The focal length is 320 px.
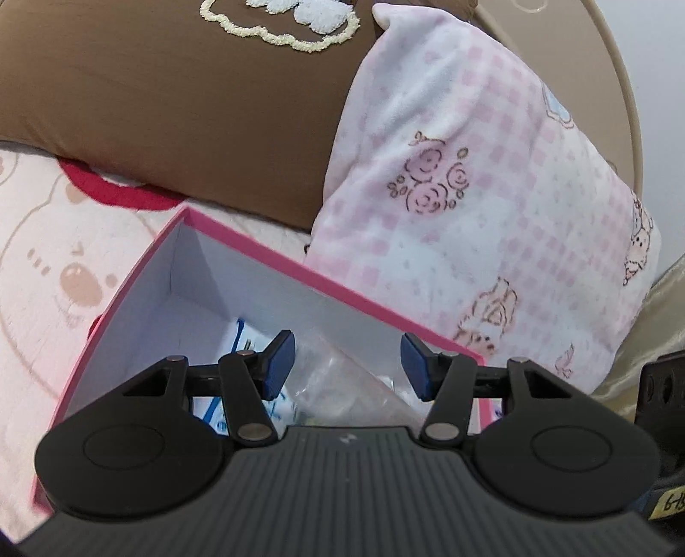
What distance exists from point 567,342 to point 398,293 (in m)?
0.313

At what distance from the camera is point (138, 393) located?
7.1 cm

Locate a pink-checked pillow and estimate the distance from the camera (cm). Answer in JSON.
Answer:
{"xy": [471, 193], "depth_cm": 27.4}

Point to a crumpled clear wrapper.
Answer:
(338,381)

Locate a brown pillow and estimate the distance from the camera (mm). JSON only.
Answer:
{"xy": [171, 112], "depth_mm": 242}

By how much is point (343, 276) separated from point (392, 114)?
0.148 meters

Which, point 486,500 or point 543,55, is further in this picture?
point 543,55

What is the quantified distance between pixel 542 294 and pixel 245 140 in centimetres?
37.7

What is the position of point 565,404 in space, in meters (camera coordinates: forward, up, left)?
(0.060, -0.035, -0.055)

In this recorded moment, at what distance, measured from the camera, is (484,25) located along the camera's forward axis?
28.6 centimetres

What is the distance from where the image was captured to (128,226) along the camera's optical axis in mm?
261

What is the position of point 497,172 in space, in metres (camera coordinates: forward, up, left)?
(0.268, 0.087, -0.142)

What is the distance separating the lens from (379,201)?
0.899ft

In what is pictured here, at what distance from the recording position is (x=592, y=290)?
0.360 metres

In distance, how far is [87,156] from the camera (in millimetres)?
245

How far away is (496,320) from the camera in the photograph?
0.325 m

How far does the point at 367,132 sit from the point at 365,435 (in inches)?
10.06

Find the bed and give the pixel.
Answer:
(64, 266)

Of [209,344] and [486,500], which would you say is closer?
[486,500]

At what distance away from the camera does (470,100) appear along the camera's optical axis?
23.5 cm

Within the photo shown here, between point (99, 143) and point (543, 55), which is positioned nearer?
point (99, 143)
